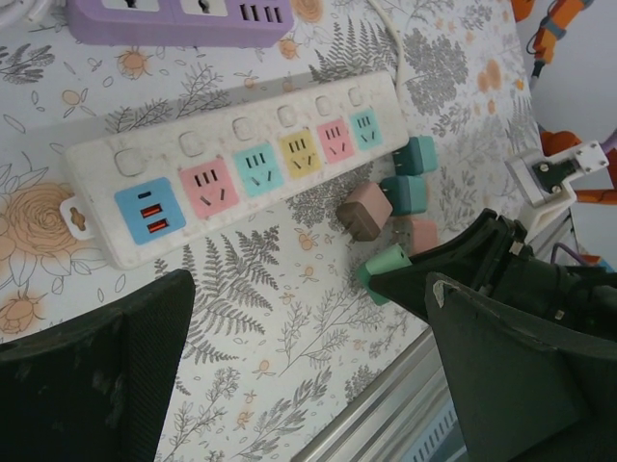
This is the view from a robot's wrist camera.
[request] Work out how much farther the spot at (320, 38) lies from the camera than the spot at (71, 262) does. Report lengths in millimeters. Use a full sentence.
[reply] The additional distance from the camera to the spot at (320, 38), beyond the spot at (71, 262), is 132 mm.
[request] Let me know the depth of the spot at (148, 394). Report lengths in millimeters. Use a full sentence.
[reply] Measured from the camera, the spot at (148, 394) is 110 mm away.
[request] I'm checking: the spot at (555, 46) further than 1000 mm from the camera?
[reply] no
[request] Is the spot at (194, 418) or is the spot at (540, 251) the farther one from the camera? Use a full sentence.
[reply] Of the spot at (194, 418) and the spot at (540, 251), the one with the larger depth is the spot at (540, 251).
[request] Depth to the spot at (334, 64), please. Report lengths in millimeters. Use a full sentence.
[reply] Judging by eye, the spot at (334, 64) is 372 mm from the camera.
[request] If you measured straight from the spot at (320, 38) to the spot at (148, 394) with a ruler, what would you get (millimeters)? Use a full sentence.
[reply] Going straight from the spot at (320, 38) to the spot at (148, 394) covers 351 mm.
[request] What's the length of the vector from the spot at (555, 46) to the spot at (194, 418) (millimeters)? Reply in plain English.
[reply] Straight-line distance, the spot at (555, 46) to the spot at (194, 418): 799 mm.
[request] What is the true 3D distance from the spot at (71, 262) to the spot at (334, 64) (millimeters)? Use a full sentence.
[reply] A straight line from the spot at (71, 262) to the spot at (334, 64) would be 290 mm long.
